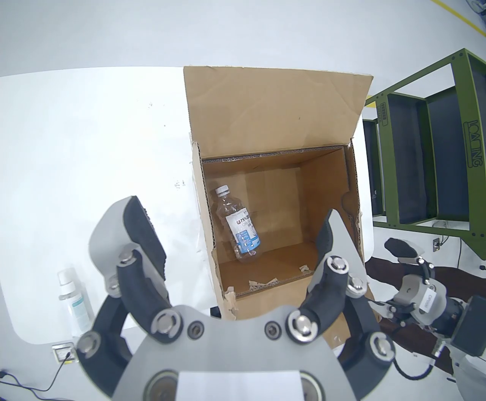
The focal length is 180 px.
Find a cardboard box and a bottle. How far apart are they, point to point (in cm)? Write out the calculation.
Cardboard box: pixel (272, 134), depth ≈ 28.9 cm
Bottle: pixel (232, 213), depth ≈ 38.8 cm
Offset in the image plane ≈ 14.9 cm
Depth offset = 38.8 - 28.9 = 9.9 cm
Straight-line distance = √(offset in the image plane² + depth offset²) = √(14.9² + 9.9²) = 17.9 cm
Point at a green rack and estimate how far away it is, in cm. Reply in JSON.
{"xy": [429, 141], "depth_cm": 93.0}
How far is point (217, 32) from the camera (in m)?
1.093
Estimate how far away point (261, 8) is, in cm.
117.0
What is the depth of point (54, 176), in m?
0.360
